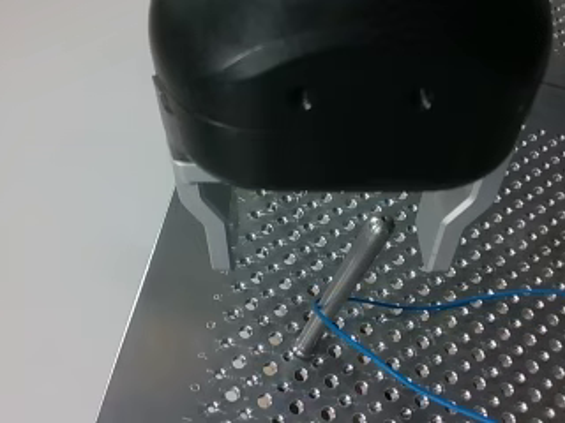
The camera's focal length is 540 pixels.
**From the camera, how far is the upright steel post at (x=332, y=296), in millimetres? Roughly is fine. Number only.**
271

**I'd like the distance from the camera to point (x=22, y=245). In millimetres, please. Roughly is fine. Number only.**
354

**What's the difference between how far point (x=4, y=41) is and how far point (x=369, y=296) is from the camera, in millimetres? Roughly is fine. Number only.**
73

**distance from point (x=22, y=245) to the upright steel post at (x=332, y=296), in millimetres? Roughly is fine. Number only.**
213

**For this image, determine the depth of point (x=482, y=376). In millimetres, please. Roughly is fine. Number only.**
359

**How much distance separates the camera from point (x=451, y=312), in millimetres? Roughly is fine. Number only.**
380

